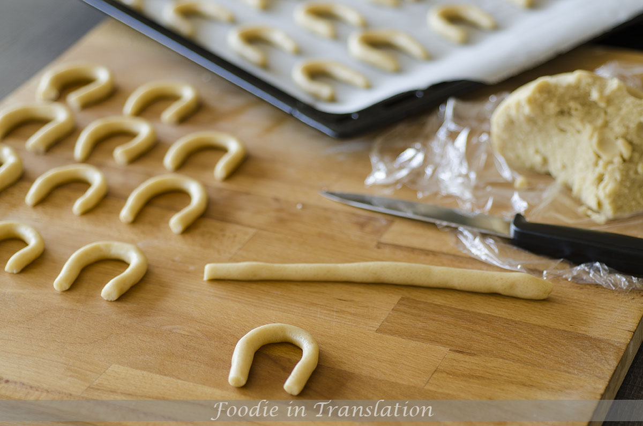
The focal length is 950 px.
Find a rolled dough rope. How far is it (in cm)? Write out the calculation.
Location: (389, 275)
Opposite edges: (206, 267), (551, 285)
Span in pixels = sqrt((551 - 206)^2 + (285 - 267)^2) = 345 px
Physical span: about 18.5 cm
Distance = focal length * physical span / span in pixels = 950 * 18.5 / 345 = 50.9 cm
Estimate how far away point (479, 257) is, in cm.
52.5
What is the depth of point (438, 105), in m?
0.633
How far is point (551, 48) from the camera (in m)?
0.654
